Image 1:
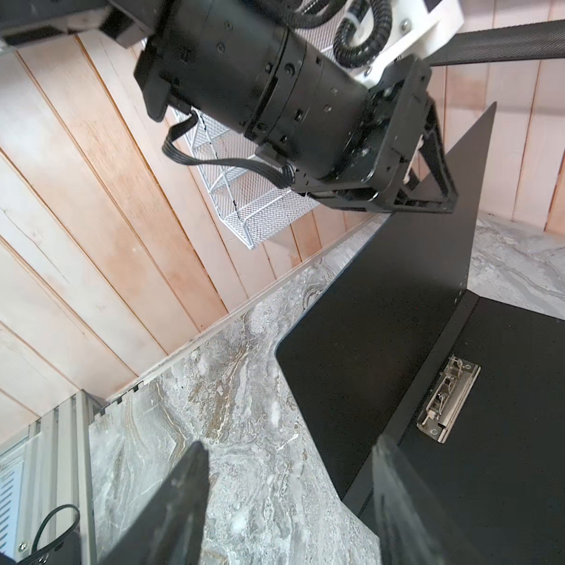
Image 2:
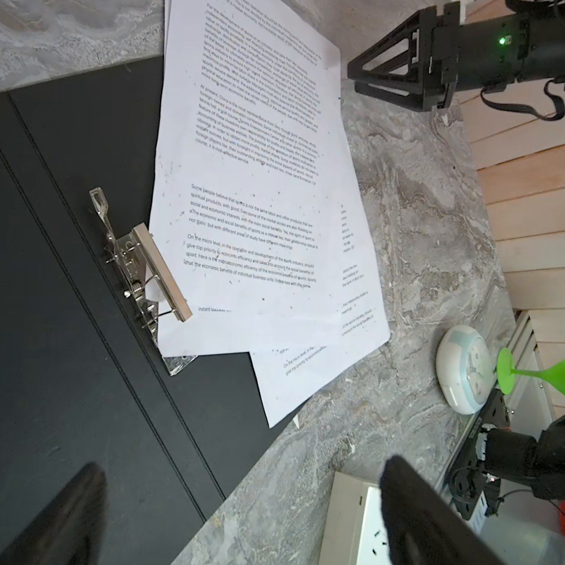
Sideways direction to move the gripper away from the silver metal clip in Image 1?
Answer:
Left.
